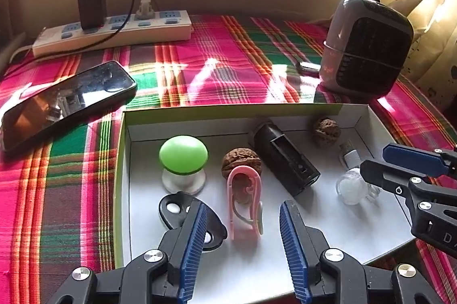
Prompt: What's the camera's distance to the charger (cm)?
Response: 27.0

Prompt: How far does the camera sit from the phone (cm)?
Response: 20.7

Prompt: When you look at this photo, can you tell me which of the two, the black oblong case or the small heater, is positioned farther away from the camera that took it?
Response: small heater

